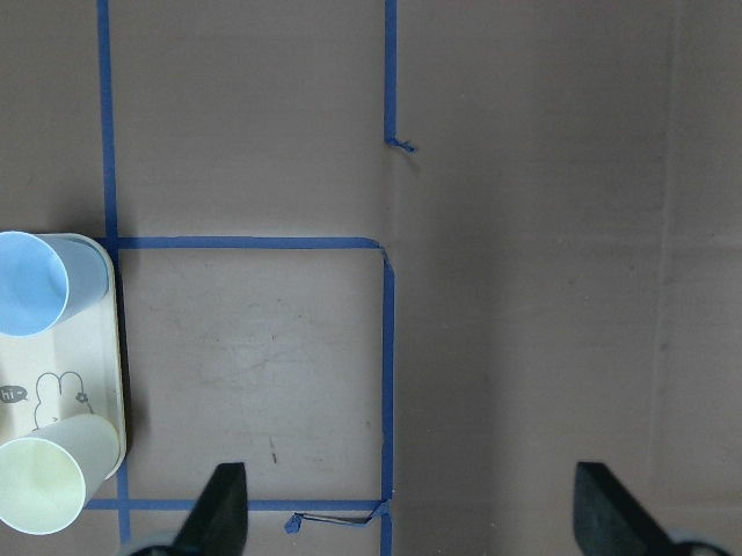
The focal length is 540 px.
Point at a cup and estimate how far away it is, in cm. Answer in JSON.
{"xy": [55, 466], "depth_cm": 47.3}
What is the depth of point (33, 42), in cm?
44.7
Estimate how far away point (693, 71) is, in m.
0.451
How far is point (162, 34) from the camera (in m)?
0.447
